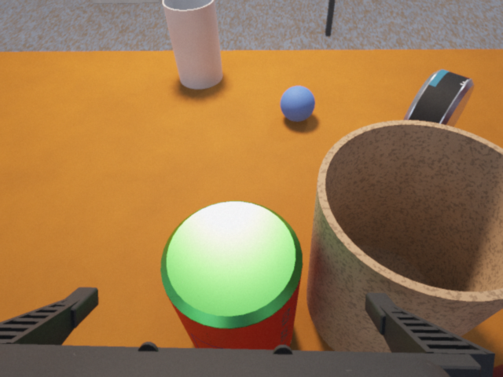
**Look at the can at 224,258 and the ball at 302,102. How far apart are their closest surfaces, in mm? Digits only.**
195

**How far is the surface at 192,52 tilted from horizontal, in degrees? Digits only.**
90

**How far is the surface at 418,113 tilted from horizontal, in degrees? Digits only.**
58

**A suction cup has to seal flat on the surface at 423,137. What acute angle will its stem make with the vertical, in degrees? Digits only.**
88

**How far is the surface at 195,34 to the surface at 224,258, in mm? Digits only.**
321

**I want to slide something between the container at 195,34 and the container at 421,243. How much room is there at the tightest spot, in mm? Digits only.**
275

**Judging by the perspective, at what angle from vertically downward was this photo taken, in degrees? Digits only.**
40

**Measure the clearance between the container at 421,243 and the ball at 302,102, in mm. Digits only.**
157

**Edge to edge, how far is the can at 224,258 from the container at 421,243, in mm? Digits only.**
10

